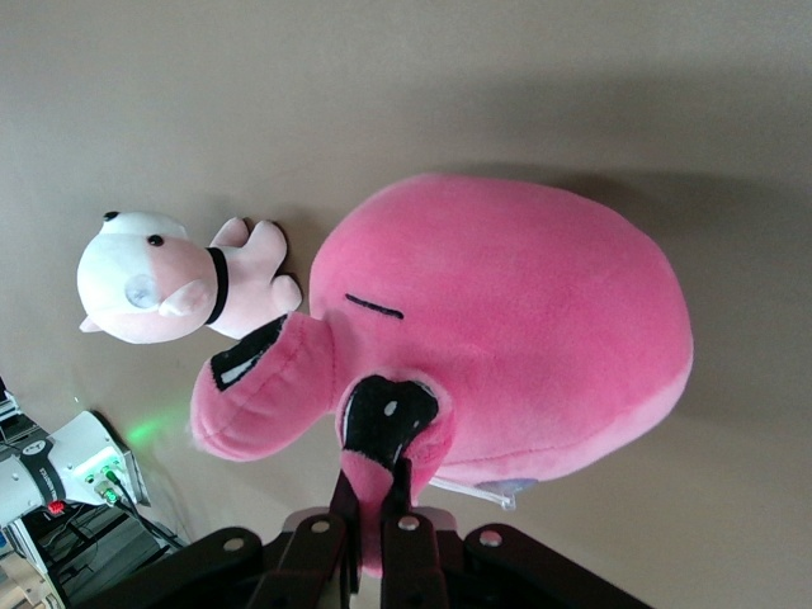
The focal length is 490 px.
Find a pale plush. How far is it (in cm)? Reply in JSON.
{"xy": [165, 278], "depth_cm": 38.3}
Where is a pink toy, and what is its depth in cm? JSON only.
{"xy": [508, 329], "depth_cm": 18.4}
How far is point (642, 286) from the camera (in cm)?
19.9
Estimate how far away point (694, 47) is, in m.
0.25
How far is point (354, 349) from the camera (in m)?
0.19
